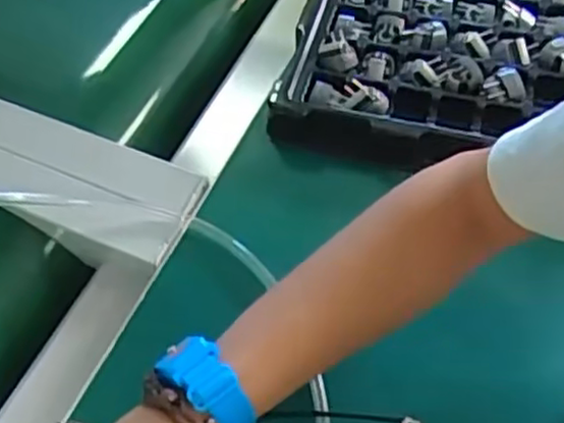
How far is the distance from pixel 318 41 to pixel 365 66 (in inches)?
1.91

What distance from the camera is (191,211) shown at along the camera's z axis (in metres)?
0.52

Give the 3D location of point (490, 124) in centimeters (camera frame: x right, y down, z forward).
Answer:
(14.9, -6.2, 52.4)

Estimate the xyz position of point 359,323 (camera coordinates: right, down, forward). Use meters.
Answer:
(0.041, 0.059, 0.386)

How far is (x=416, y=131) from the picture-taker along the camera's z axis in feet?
1.68

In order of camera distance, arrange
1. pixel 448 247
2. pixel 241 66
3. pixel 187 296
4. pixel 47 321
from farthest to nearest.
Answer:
pixel 241 66 > pixel 47 321 > pixel 187 296 > pixel 448 247

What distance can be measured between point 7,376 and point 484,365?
13.08 inches

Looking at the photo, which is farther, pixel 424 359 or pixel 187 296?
pixel 187 296

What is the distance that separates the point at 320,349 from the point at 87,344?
0.21 meters

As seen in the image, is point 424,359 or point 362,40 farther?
point 362,40

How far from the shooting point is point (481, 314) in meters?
0.46

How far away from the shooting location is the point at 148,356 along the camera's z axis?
0.47m

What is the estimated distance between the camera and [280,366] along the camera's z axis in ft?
1.23

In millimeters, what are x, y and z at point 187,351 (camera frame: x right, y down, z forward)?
(-47, 70, 370)

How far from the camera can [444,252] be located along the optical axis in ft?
1.26

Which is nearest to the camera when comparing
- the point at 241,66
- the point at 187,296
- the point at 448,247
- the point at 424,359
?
the point at 448,247

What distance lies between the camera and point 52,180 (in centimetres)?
55.6

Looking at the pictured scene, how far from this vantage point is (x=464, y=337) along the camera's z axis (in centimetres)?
45.4

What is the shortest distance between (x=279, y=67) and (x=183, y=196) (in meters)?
0.25

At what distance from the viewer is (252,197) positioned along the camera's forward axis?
523 mm

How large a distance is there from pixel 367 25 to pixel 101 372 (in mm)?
330

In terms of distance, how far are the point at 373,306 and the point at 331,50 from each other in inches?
9.82

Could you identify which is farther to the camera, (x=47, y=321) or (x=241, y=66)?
(x=241, y=66)
